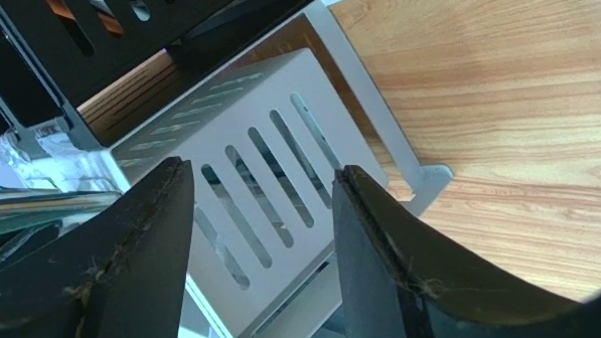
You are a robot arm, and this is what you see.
which nearer the spot at (x=579, y=31) vs the spot at (x=95, y=221) - The spot at (x=95, y=221)
Distance (the spot at (x=126, y=66), the spot at (x=252, y=204)) - 3.0 inches
camera-to-spot at (x=49, y=70) distance - 8.2 inches
the spot at (x=579, y=31) ↔ the spot at (x=95, y=221) distance - 7.2 inches
lens-to-spot at (x=126, y=66) distance - 9.1 inches
